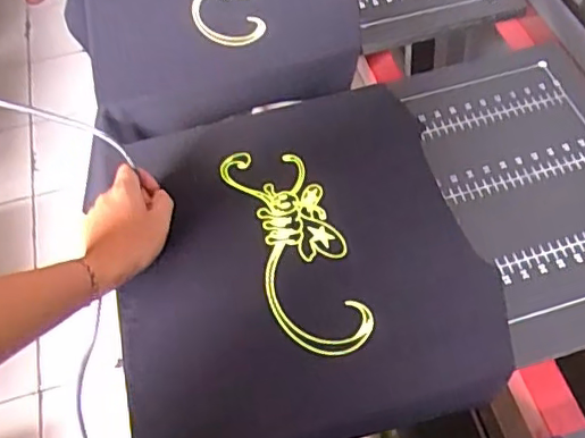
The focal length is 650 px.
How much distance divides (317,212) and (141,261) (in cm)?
19.5

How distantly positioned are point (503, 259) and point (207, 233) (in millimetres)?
318

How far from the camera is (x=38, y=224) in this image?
2227 mm

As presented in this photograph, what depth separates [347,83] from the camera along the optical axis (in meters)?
0.867

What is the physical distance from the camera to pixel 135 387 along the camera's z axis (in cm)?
64.1

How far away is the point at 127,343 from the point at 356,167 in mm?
318

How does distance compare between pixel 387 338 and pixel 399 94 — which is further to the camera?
pixel 399 94

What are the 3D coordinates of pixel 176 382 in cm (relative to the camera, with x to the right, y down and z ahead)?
(-11.0, 15.7, 63.9)

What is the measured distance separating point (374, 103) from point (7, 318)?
1.572 feet

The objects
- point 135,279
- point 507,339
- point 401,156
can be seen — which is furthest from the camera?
point 401,156

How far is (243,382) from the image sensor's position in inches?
24.91

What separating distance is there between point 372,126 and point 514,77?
0.668ft

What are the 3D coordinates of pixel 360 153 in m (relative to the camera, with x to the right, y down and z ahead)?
(0.083, -0.079, 0.778)

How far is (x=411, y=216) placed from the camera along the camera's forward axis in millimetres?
719

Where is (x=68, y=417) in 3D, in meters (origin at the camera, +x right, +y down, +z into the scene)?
(-0.545, 0.486, 1.663)

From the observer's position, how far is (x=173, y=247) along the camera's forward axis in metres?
0.709

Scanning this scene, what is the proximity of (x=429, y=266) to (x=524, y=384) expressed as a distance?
150mm

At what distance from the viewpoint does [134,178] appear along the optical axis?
720 mm

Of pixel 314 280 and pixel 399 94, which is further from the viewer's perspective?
pixel 399 94

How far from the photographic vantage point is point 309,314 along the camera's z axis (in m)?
0.648

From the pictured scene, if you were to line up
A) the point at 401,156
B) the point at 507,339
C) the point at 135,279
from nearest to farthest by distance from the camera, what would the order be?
the point at 507,339, the point at 135,279, the point at 401,156

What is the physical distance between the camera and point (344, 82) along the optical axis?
868mm

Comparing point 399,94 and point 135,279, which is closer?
point 135,279
